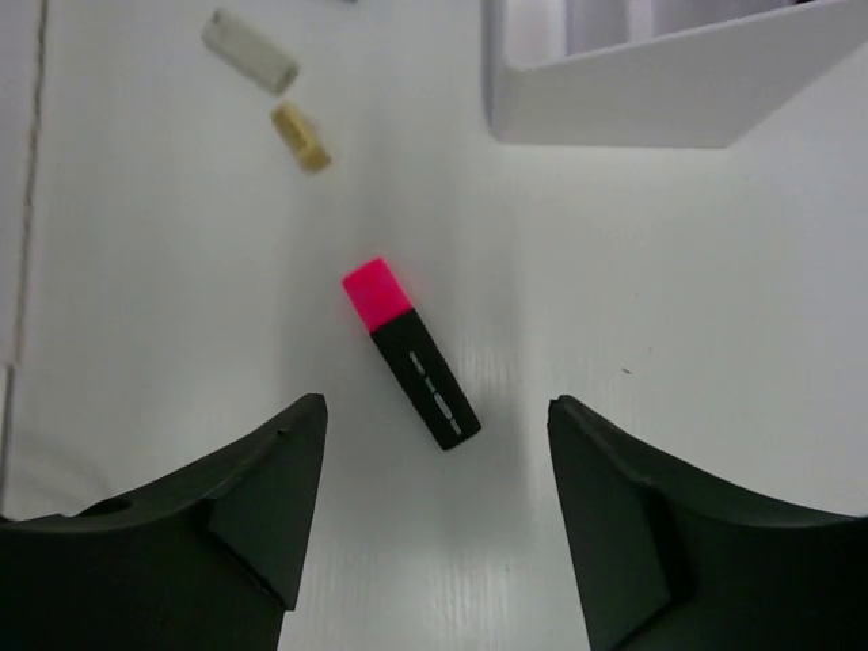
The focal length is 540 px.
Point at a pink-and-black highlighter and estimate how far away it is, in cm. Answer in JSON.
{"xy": [396, 328], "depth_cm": 27.2}
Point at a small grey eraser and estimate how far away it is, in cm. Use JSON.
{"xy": [227, 34], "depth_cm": 29.9}
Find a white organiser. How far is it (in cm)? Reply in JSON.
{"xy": [634, 73], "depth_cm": 23.0}
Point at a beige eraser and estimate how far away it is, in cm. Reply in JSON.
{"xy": [296, 132], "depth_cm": 27.8}
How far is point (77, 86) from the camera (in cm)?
29.9
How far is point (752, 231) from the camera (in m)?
0.298
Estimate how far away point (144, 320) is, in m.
0.285
